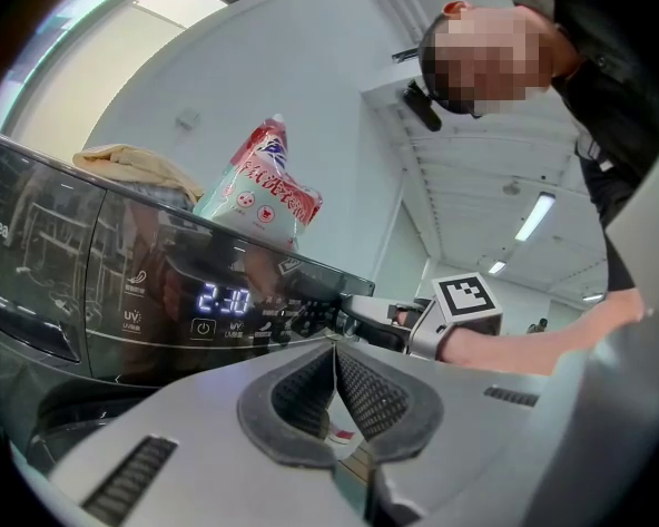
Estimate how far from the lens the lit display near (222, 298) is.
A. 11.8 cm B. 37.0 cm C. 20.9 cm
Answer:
A
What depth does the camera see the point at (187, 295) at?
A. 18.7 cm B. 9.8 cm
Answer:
B
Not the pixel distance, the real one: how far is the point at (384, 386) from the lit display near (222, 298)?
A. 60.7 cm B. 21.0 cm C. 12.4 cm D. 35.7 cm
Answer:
C
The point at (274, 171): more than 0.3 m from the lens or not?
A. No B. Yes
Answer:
A
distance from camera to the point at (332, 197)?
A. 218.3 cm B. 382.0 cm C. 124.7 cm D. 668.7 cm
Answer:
C
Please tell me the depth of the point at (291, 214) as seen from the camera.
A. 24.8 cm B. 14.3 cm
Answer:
A
